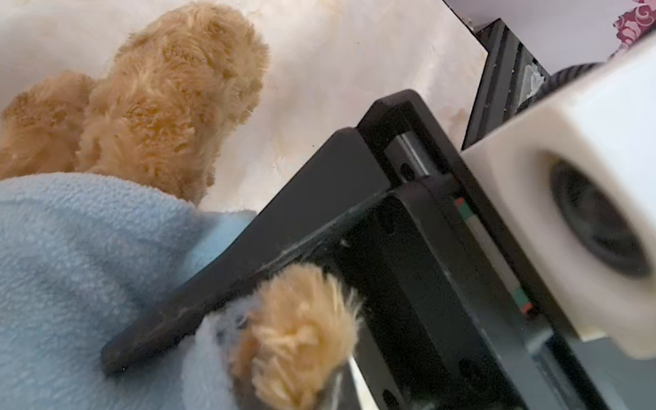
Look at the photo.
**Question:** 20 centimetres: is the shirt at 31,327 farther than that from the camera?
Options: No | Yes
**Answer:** No

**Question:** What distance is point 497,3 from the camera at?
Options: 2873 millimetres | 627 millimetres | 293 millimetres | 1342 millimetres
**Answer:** 627 millimetres

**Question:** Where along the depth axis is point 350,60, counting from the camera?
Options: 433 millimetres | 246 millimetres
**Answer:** 433 millimetres

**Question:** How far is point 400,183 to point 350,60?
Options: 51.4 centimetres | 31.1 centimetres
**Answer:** 31.1 centimetres

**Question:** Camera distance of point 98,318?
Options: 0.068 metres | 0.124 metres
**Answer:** 0.124 metres

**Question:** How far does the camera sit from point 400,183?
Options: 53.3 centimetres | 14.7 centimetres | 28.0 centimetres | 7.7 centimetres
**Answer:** 14.7 centimetres

